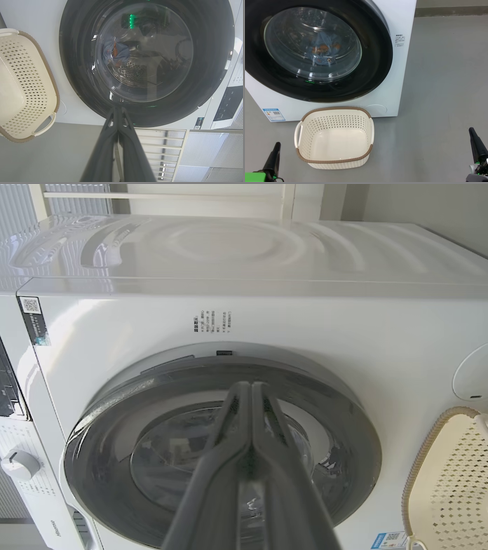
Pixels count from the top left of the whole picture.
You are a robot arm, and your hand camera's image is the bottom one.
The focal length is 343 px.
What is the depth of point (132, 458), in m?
0.50
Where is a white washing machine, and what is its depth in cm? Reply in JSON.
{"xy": [324, 315], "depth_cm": 39.4}
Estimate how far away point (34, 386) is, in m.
0.45
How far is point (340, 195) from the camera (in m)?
0.93
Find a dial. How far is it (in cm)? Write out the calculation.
Location: (19, 465)
Edge pixels: (8, 451), (33, 477)
Size in the image = sqrt((33 - 8)**2 + (477 - 451)**2) = 36 px
Physical size ~ 5.7 cm
Depth = focal length * physical size / size in the image = 343 * 5.7 / 36 = 54.3 cm
